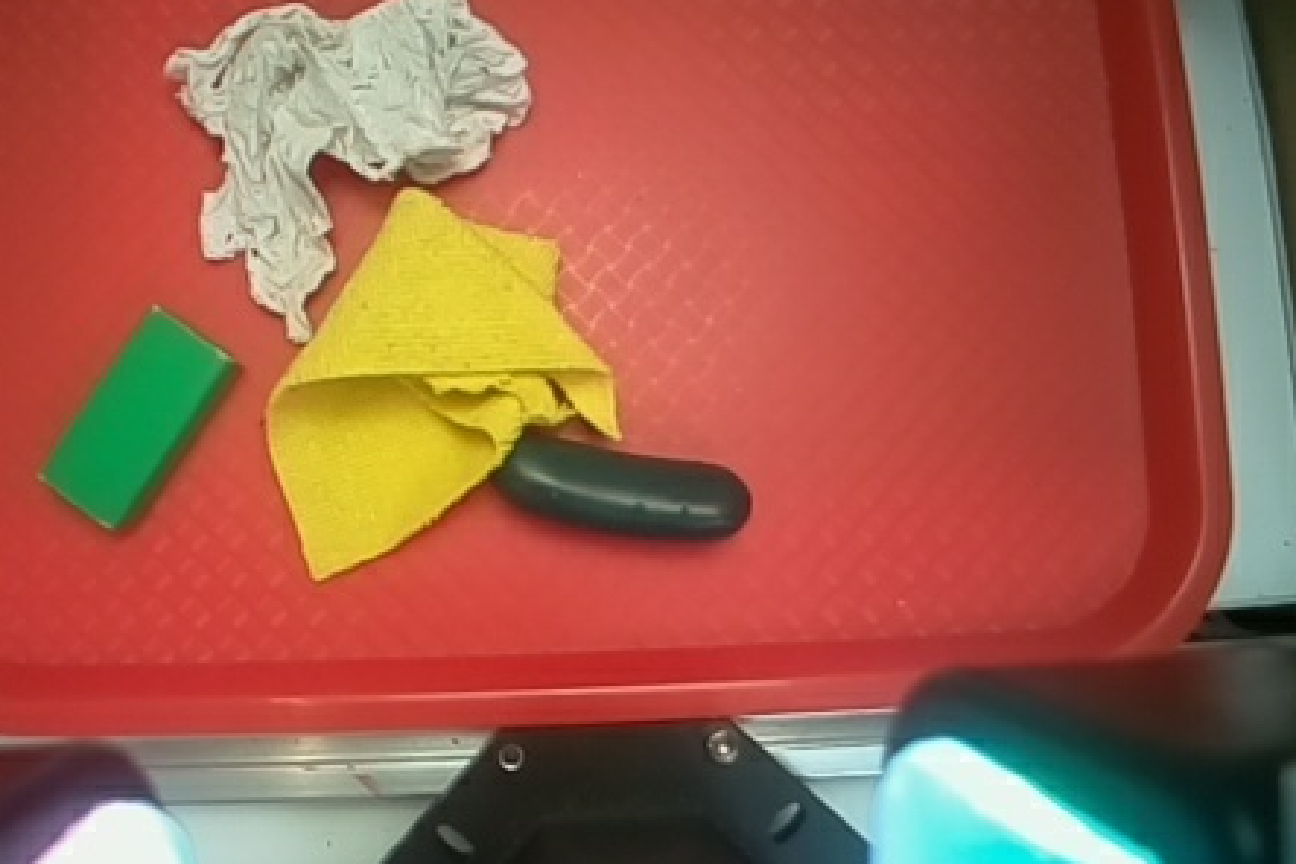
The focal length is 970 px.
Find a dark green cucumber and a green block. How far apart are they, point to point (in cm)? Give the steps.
Dark green cucumber: pixel (623, 491), depth ≈ 26.2 cm
Green block: pixel (141, 418), depth ≈ 27.1 cm
Difference across the image ≈ 13.7 cm
Depth difference = 27.1 − 26.2 = 0.9 cm
Straight-line distance = √(difference across the image² + depth difference²) = √(13.7² + 0.9²) = 13.7 cm
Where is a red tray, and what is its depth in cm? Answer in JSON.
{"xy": [938, 197], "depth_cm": 29.5}
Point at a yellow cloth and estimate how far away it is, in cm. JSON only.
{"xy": [418, 378], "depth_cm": 26.0}
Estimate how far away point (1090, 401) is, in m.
0.292
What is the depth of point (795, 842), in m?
0.254
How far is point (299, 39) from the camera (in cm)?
27.5
